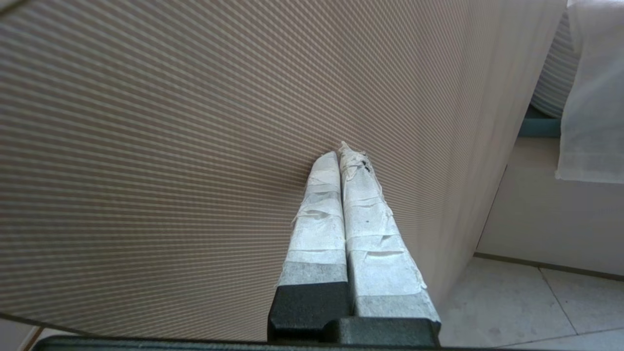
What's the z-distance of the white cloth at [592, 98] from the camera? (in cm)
Looks like 44.9 cm.
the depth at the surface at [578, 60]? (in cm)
About 42.4 cm.
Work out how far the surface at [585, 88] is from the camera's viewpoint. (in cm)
It's about 43.7 cm away.
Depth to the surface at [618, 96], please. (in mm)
It's about 438 mm away.
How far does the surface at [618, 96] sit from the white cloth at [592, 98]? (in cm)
Looks like 2.9 cm.
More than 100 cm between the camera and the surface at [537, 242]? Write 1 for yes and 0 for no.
0
